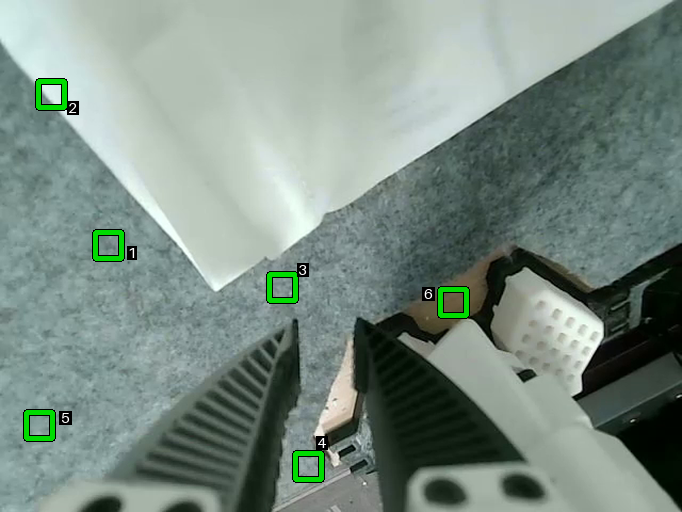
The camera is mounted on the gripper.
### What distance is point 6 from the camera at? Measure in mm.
204 mm.

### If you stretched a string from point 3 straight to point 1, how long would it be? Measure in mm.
54 mm.

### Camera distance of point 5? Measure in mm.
165 mm.

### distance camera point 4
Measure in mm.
229 mm.

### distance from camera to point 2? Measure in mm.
110 mm.

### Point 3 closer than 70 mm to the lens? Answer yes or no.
No.

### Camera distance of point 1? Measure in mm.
136 mm.

